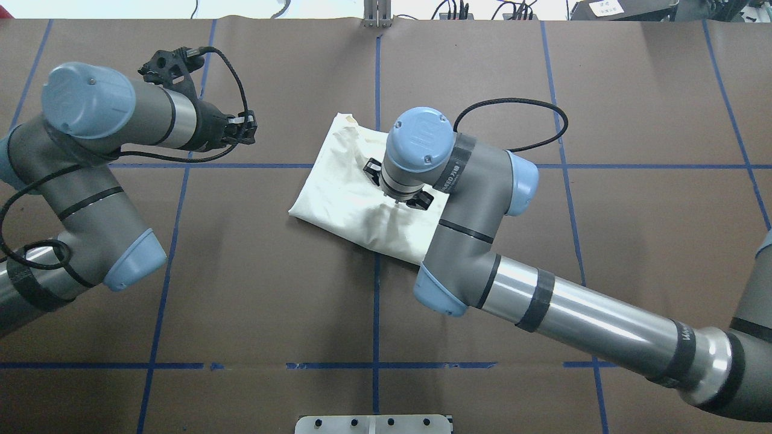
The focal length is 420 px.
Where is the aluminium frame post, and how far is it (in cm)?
(377, 14), 99.1 cm
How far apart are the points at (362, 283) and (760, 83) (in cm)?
102.9
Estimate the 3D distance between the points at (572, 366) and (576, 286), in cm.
32.9
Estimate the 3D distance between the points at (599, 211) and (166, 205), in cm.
88.3
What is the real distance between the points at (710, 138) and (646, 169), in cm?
17.8
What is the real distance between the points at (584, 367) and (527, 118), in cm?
52.6
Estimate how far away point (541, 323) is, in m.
0.506
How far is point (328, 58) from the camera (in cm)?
99.5
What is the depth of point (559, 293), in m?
0.498
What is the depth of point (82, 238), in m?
0.487
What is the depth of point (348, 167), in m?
0.878
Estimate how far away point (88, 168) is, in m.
0.485
